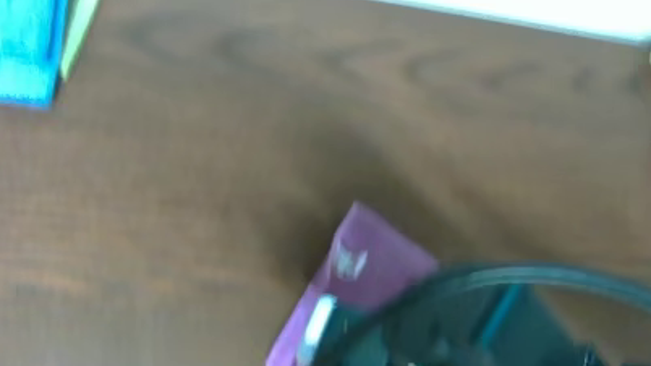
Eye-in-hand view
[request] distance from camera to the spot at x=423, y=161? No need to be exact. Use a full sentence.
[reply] The distance from the camera to the spot at x=423, y=161 is 56 cm.
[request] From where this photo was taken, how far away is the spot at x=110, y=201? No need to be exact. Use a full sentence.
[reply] The distance between the lens and the spot at x=110, y=201 is 47 cm.
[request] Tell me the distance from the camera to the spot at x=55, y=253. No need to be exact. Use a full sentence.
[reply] The spot at x=55, y=253 has a depth from the camera of 44 cm.
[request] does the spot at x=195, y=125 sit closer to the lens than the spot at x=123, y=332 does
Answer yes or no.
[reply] No
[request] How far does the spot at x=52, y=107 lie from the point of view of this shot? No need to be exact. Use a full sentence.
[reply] The distance from the camera to the spot at x=52, y=107 is 49 cm.
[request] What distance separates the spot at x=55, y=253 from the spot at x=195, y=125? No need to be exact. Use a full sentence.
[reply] The estimated distance from the spot at x=195, y=125 to the spot at x=55, y=253 is 16 cm.
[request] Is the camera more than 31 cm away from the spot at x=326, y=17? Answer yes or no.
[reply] Yes
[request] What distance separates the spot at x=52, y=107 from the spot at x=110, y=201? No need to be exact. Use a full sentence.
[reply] Taking depth into account, the spot at x=52, y=107 and the spot at x=110, y=201 are 10 cm apart.
